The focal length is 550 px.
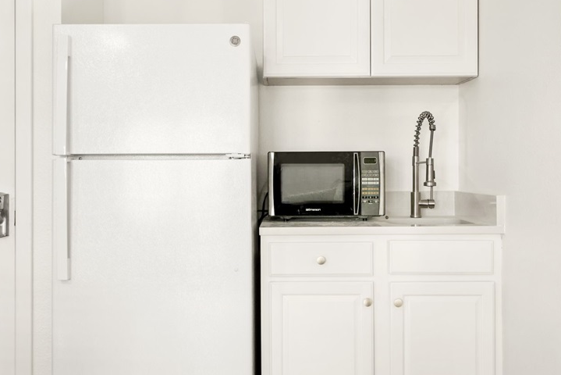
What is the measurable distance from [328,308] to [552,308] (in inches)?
31.1

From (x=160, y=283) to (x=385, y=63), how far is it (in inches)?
51.4

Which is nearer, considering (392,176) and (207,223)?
(207,223)

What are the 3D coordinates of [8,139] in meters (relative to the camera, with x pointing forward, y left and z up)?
(2.18, 1.08, 0.19)

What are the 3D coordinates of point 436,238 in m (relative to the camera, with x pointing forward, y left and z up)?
(2.13, -0.61, -0.20)

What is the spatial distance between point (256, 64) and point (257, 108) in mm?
210

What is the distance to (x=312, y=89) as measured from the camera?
105 inches

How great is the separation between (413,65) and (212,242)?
116cm

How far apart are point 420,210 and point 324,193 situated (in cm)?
49

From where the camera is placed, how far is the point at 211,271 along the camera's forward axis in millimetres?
1987

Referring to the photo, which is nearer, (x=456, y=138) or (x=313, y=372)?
(x=313, y=372)

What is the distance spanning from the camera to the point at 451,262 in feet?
6.98

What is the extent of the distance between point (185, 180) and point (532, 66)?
1.26 m

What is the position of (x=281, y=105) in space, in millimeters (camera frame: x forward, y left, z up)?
(2670, -5, 407)

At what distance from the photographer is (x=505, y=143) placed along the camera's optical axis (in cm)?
207

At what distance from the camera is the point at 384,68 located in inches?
92.5

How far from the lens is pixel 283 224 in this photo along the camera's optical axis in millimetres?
2245

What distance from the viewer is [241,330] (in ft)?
6.56

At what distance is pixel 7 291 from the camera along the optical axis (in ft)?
7.21

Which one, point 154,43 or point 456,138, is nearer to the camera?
point 154,43

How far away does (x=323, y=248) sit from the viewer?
7.00 feet
